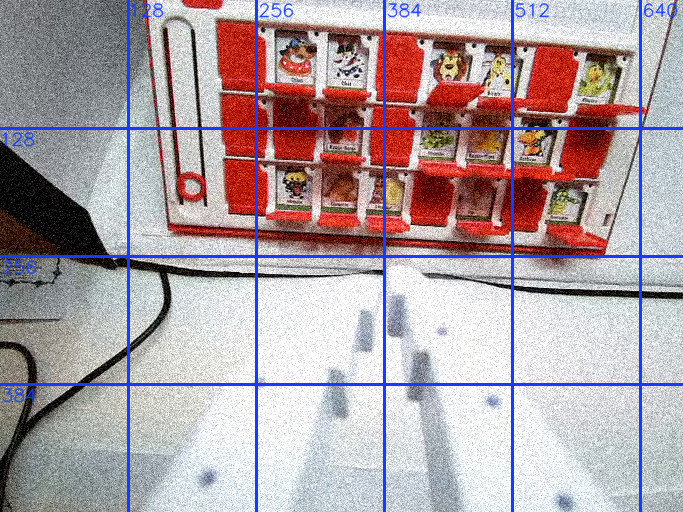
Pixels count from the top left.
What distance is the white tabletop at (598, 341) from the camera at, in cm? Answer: The scene depth at the white tabletop at (598, 341) is 26.5 centimeters.
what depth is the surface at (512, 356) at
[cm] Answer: Looking through the camera, the surface at (512, 356) is about 25.6 centimeters away.
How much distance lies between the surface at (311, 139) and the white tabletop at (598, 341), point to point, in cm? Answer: The distance of the surface at (311, 139) from the white tabletop at (598, 341) is about 24.8 centimeters.
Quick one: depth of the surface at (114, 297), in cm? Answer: The image puts the surface at (114, 297) at a depth of 26.1 centimeters.
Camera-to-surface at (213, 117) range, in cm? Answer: The image puts the surface at (213, 117) at a depth of 23.7 centimeters.
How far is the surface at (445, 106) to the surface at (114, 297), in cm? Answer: Between the surface at (445, 106) and the surface at (114, 297), the distance is 25.9 centimeters.
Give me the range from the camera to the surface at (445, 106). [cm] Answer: The distance between the lens and the surface at (445, 106) is 23.4 centimeters.
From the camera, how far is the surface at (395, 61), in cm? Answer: The surface at (395, 61) has a depth from the camera of 22.8 centimeters.
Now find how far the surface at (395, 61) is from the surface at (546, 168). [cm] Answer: Measured point to point, the surface at (546, 168) and the surface at (395, 61) are 12.5 centimeters apart.
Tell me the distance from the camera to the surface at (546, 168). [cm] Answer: The distance from the camera to the surface at (546, 168) comes out to 25.2 centimeters.
